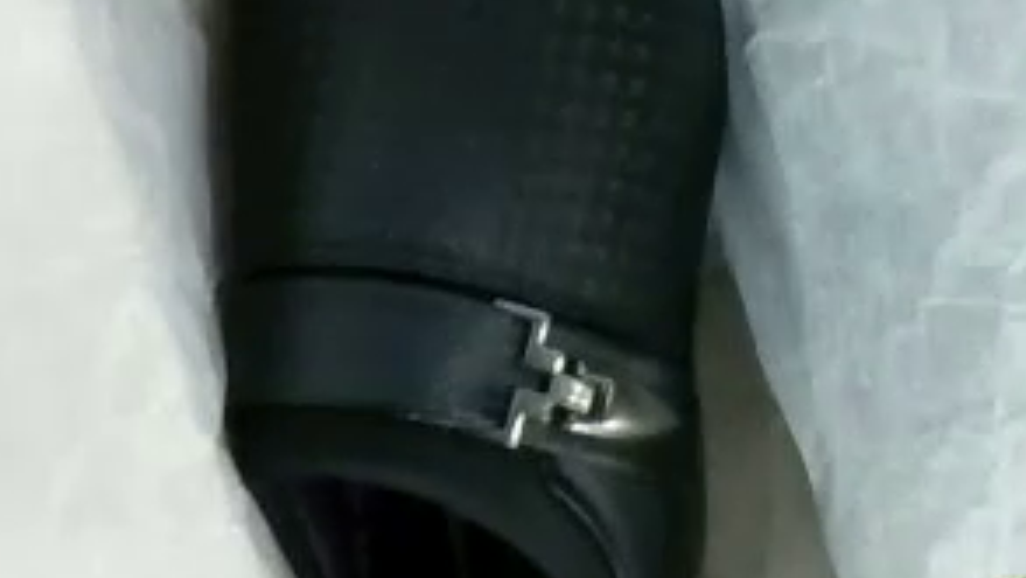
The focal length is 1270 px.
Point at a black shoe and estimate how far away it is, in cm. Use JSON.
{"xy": [477, 19], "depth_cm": 20.7}
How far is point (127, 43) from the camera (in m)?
0.192
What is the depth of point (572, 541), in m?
0.221
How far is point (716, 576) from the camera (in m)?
0.332
